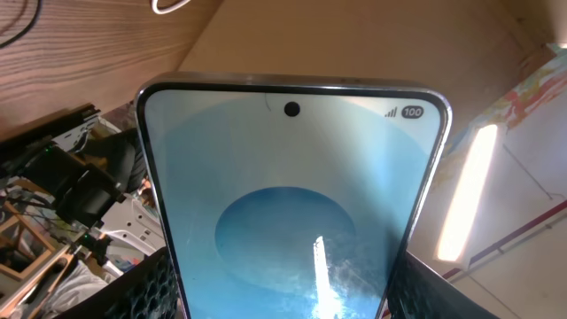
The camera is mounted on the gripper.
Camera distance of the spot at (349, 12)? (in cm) around 77.0 cm
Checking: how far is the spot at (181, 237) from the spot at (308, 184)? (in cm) around 4.0 cm
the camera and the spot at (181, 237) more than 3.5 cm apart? yep
